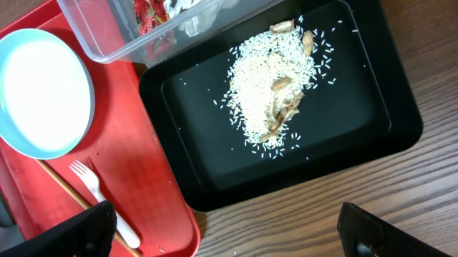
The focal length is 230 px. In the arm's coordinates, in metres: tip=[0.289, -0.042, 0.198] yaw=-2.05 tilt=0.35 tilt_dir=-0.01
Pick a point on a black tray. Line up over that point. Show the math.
Black tray: pixel (356, 123)
Spot straight below the gripper: (253, 137)
Offset right in the image ≈ 0.120 m
Offset up in the image ≈ 0.021 m
Image right, in the arm's axes = (cos(yaw), sin(yaw)) = (cos(-2.05), sin(-2.05)) = (-0.461, -0.887)
Image up, in the arm's axes = (-sin(yaw), cos(yaw)) = (0.887, -0.461)
Move = offset right × image right + offset up × image up = 0.120 × (-0.461, -0.887) + 0.021 × (0.887, -0.461) = (-0.037, -0.116) m
Goal = tip + move = (0.289, -0.042) + (-0.037, -0.116) = (0.252, -0.158) m
Length of the move = √((-0.037)² + (-0.116)²) = 0.122 m
Already lined up (within 0.02 m)? 0.122 ≥ 0.02, so no
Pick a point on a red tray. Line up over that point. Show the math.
Red tray: pixel (119, 145)
Spot straight below the gripper: (253, 137)
Offset right in the image ≈ -0.192 m
Offset up in the image ≈ -0.019 m
Image right, in the arm's axes = (cos(yaw), sin(yaw)) = (cos(-2.05), sin(-2.05)) = (-0.461, -0.887)
Image up, in the arm's axes = (-sin(yaw), cos(yaw)) = (0.887, -0.461)
Move = offset right × image right + offset up × image up = -0.192 × (-0.461, -0.887) + (-0.019) × (0.887, -0.461) = (0.072, 0.179) m
Goal = tip + move = (0.289, -0.042) + (0.072, 0.179) = (0.361, 0.137) m
Length of the move = √(0.072² + 0.179²) = 0.193 m
Already lined up (within 0.02 m)? 0.193 ≥ 0.02, so no
